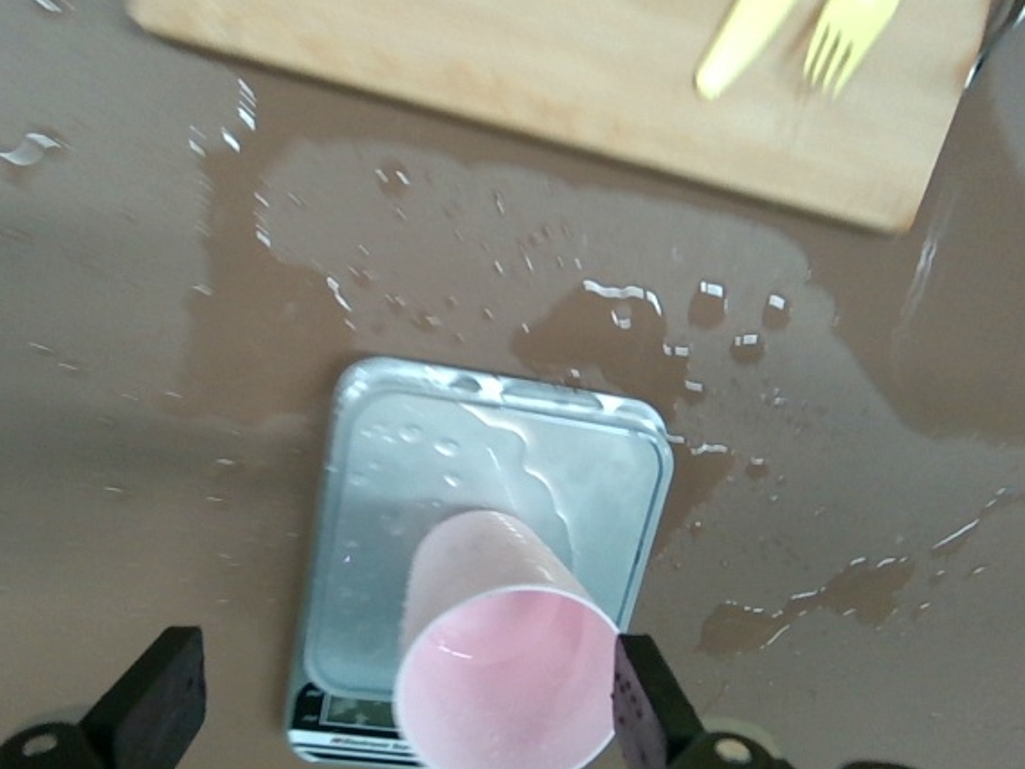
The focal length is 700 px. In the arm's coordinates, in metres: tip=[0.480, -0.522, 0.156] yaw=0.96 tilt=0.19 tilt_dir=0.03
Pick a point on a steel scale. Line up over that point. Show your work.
Steel scale: pixel (397, 490)
Spot straight below the gripper: (393, 488)
Error right in the picture ~ 0.001 m
Error up in the picture ~ -0.002 m
Picture right, in the arm's axes = (cos(yaw), sin(yaw)) = (cos(0.96), sin(0.96)) = (0.574, 0.819)
Picture up, in the arm's axes = (-sin(yaw), cos(yaw)) = (-0.819, 0.574)
Move = error right * picture right + error up * picture up = 0.001 * (0.574, 0.819) + (-0.002) * (-0.819, 0.574) = (0.002, 0.000) m
New position = tip + move = (0.480, -0.522) + (0.002, 0.000) = (0.482, -0.522) m
Length of the move = sqrt(0.002**2 + 0.000**2) = 0.002 m
Already lined up (within 0.02 m)? 0.002 < 0.02, so yes
